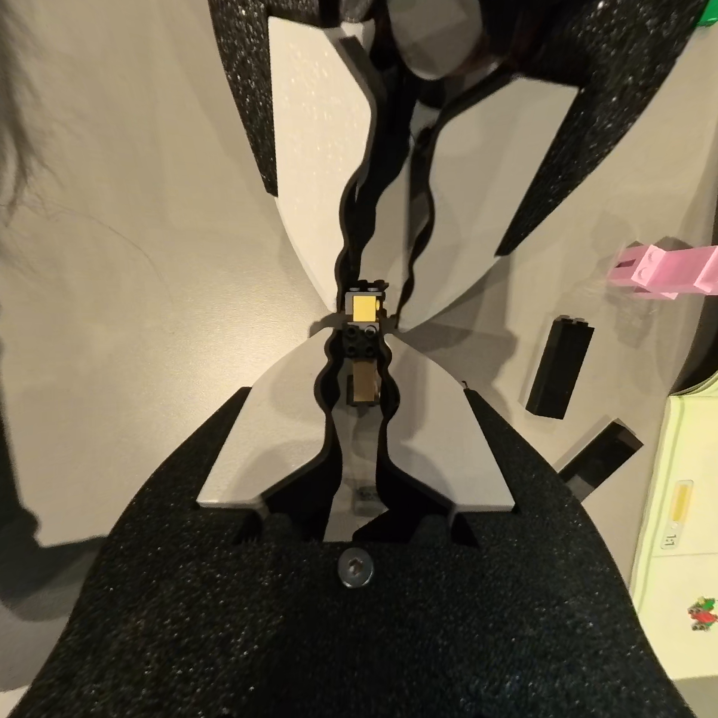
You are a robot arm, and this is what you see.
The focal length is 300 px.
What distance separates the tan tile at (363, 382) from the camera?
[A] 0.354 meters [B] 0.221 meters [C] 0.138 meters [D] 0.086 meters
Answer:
[C]
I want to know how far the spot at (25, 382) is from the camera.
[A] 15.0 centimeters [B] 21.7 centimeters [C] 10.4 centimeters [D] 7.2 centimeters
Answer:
[A]
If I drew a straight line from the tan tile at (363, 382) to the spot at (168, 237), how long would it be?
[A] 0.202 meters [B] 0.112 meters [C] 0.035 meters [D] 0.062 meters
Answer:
[B]
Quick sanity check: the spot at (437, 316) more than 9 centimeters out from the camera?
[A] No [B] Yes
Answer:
[B]
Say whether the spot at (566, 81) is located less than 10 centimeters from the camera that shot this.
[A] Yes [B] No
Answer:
[A]
